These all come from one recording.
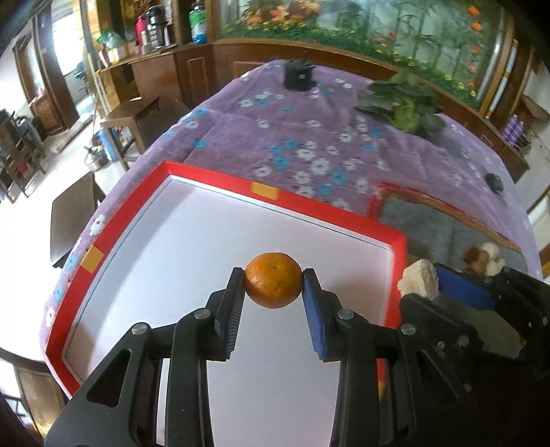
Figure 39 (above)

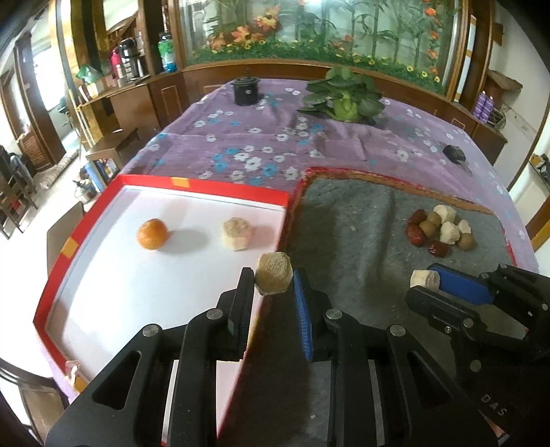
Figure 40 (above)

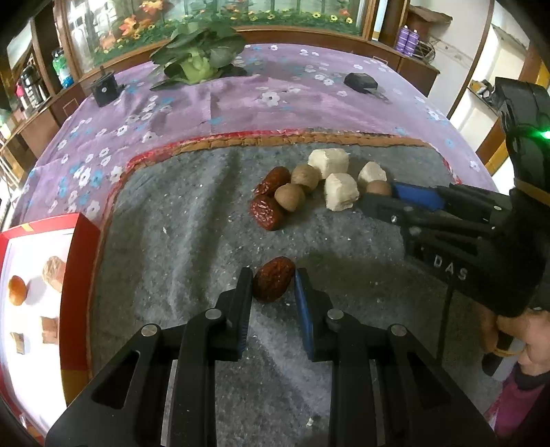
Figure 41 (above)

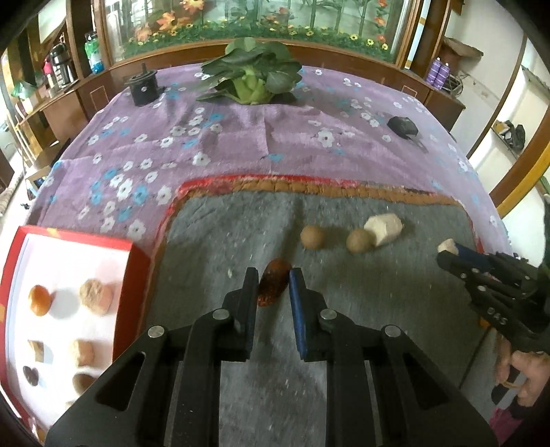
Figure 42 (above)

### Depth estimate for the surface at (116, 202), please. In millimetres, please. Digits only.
192

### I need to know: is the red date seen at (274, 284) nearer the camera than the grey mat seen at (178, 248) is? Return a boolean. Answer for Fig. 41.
True

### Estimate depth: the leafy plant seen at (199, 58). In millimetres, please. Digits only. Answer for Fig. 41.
239

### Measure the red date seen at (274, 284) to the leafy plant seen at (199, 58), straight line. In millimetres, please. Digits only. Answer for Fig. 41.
335

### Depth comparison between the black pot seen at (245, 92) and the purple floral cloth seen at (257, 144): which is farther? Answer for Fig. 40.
black pot

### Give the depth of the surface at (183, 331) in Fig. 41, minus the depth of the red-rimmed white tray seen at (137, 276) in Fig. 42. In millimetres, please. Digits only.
-64

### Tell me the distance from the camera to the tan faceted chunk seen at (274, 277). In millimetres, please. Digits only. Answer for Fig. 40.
120

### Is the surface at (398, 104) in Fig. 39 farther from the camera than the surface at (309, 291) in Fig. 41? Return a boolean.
True

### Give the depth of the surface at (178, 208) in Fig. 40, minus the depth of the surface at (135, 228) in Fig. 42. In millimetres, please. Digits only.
57

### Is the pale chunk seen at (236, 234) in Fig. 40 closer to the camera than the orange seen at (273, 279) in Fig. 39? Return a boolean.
False

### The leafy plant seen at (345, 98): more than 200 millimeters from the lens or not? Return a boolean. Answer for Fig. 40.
True

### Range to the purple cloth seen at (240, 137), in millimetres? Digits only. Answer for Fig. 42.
257

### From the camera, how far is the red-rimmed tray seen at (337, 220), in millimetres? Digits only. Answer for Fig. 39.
185

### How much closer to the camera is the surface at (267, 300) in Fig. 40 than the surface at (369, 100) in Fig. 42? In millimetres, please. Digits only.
220

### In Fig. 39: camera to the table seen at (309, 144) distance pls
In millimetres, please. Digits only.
273

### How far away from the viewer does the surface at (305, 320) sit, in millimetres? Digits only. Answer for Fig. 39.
148

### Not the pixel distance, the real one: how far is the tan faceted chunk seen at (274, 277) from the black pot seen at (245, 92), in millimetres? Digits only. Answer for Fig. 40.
454

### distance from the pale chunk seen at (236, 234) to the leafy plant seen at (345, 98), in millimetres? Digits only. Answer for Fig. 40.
344

